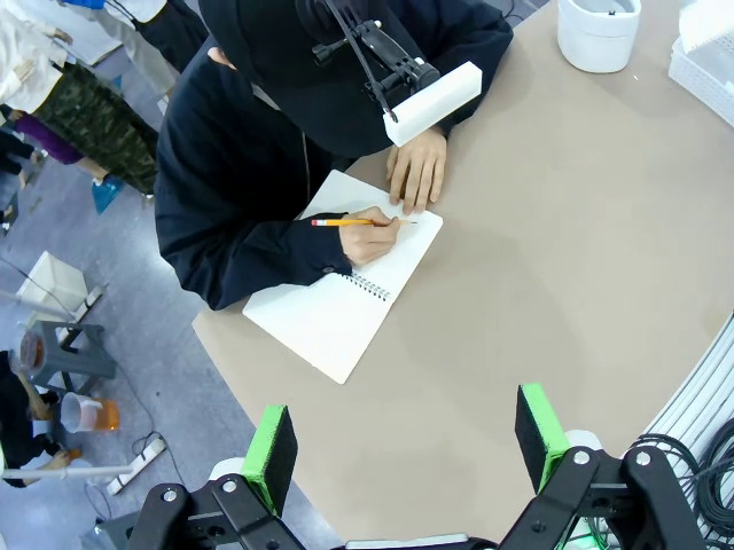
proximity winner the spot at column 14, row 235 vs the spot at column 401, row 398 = the spot at column 401, row 398
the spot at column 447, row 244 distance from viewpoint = 58.4 cm
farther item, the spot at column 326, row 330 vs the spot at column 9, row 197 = the spot at column 9, row 197
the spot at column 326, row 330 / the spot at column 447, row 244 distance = 21.5 cm
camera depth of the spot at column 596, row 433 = 45.6 cm
